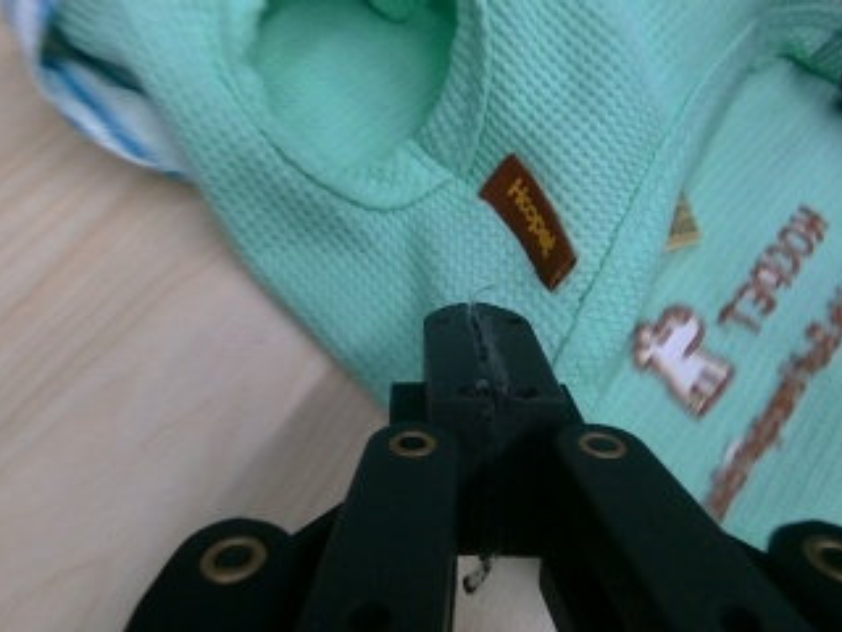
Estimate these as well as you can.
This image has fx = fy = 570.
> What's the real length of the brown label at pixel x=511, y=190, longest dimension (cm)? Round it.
close to 3 centimetres
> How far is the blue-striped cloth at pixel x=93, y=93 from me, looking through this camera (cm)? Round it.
I'd say 13 centimetres.
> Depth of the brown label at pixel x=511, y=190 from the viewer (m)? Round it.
About 0.13 metres from the camera.
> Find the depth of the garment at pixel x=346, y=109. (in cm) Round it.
Estimated at 15 centimetres.
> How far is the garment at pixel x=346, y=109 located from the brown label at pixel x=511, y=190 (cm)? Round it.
Approximately 5 centimetres.
